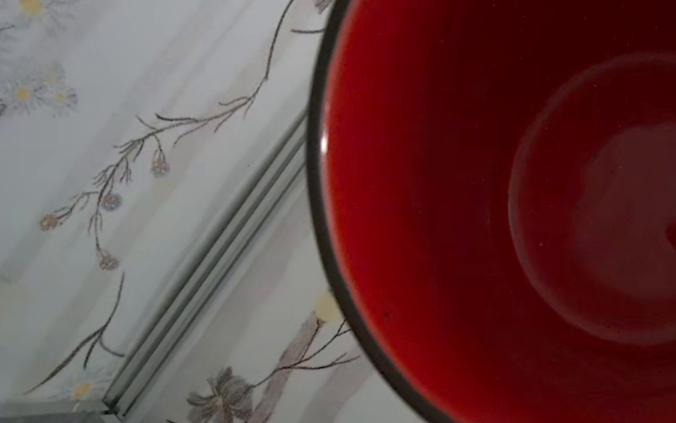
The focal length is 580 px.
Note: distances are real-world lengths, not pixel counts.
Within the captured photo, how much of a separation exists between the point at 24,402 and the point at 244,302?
10.26 inches

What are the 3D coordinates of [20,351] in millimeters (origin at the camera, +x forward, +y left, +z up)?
(753, 336, -153)

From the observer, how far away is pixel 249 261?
868mm

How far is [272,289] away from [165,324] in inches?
5.94

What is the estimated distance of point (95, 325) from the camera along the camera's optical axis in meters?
0.81

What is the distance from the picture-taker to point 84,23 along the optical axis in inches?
24.88

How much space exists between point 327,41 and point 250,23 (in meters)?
0.70

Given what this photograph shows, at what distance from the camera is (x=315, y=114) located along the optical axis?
0.09 m

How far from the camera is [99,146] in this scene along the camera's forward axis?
0.70 meters

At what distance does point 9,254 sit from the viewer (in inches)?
27.13

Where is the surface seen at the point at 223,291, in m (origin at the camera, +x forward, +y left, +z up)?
(0.872, 0.146, -0.108)

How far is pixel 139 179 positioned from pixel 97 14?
17.8cm

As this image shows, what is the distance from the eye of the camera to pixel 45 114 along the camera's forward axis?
0.65 m

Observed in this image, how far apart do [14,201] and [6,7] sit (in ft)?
0.56

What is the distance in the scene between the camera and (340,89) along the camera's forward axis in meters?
0.09

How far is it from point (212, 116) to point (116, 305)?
25.4 centimetres

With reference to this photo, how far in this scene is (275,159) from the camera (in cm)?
88.2

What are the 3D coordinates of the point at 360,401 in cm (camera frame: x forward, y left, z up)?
(76.5, -3.2, -23.4)
